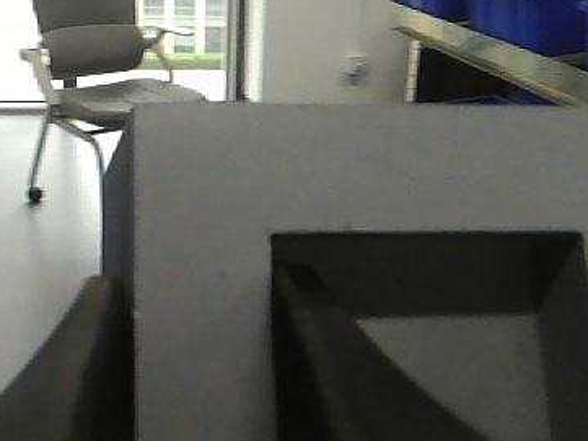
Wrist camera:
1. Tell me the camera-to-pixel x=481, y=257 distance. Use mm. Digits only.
151
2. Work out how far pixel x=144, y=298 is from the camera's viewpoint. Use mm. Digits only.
113
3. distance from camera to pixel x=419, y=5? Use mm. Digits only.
2454
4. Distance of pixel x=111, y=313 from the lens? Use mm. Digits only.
102
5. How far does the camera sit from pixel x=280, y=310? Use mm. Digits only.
110
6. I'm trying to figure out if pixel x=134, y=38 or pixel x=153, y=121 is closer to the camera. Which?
pixel x=153, y=121
